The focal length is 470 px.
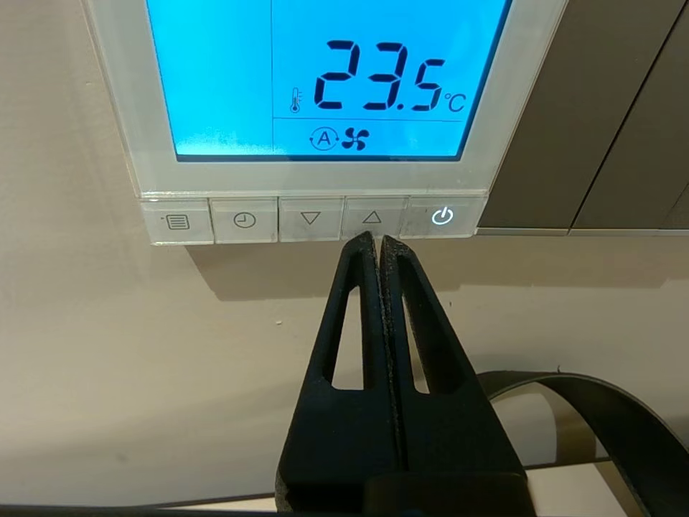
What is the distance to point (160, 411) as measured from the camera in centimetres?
21.6

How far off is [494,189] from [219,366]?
0.436 feet

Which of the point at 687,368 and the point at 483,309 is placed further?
the point at 687,368

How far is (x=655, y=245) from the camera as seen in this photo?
175mm

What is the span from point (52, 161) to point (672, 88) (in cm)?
15.1

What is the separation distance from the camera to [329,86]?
96 mm

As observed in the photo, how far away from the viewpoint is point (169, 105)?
94 mm

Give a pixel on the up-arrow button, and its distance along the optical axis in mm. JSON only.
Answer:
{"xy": [372, 218], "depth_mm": 123}

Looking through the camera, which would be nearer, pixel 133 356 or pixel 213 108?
pixel 213 108

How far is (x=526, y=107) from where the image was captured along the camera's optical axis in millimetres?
108

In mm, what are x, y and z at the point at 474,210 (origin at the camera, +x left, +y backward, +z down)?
(-34, -124, -13)

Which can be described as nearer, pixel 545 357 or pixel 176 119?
pixel 176 119

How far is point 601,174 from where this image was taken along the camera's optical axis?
0.124 m

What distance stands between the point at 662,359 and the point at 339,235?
0.712 feet

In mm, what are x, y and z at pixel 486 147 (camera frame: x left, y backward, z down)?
(-34, -111, -26)

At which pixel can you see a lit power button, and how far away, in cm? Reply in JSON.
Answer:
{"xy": [443, 216], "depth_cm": 12.5}

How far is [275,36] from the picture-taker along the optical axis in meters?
0.088

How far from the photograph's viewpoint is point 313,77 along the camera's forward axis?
0.309 ft

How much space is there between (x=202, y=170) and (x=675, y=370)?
0.277 meters
